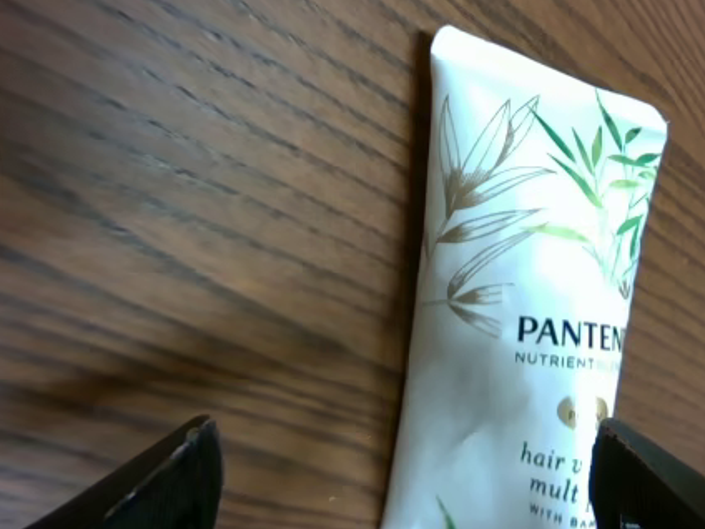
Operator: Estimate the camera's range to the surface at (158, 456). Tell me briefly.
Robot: It's roughly 80 mm from the lens.
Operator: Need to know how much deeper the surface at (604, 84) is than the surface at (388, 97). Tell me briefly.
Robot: About 39 mm further away.
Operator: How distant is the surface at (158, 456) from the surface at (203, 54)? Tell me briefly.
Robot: Approximately 74 mm.
